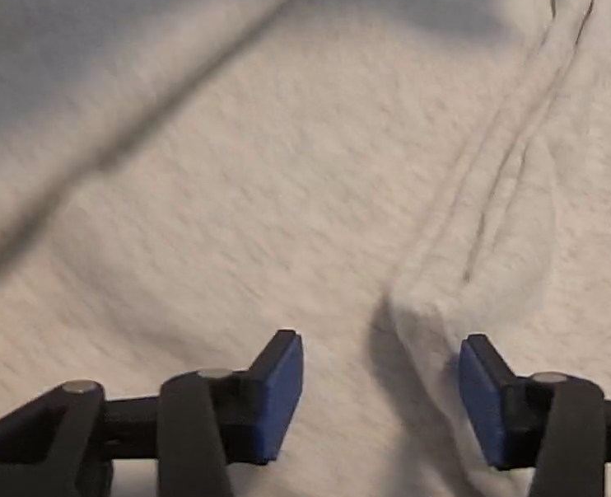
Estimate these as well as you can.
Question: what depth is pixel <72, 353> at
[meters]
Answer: 0.167m.

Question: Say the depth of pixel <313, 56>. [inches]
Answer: 9.5in.

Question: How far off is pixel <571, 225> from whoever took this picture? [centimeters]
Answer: 20.6cm.

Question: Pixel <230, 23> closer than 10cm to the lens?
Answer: No.

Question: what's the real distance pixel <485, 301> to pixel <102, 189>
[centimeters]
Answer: 12.3cm.

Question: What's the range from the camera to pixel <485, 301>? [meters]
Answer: 0.174m.

